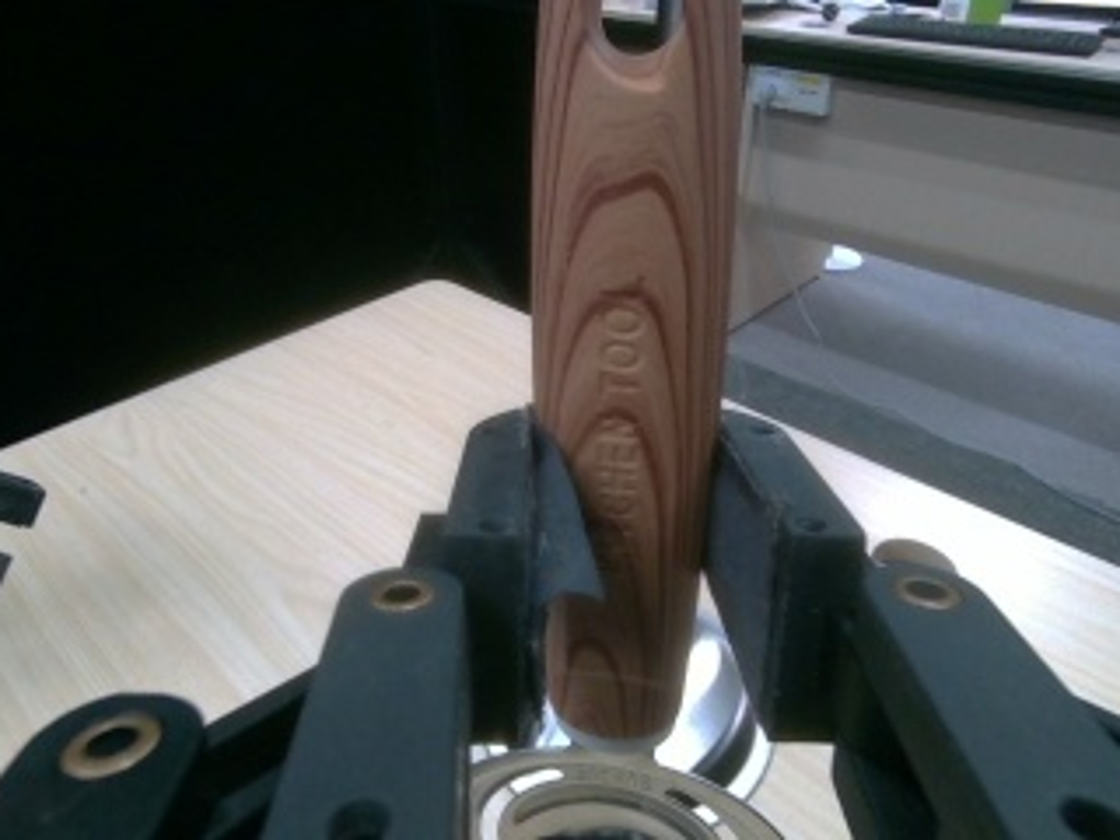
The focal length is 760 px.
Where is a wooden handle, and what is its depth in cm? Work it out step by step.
Location: (635, 369)
Endpoints: (533, 372), (722, 372)
Span in pixels = 722 - 533 = 189 px
Actual span ≈ 2.3 cm
Depth = focal length · actual span / span in pixels = 760 · 2.3 / 189 = 9.2 cm
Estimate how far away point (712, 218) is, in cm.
8.6
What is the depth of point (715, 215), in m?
0.09
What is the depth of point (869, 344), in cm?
181.5
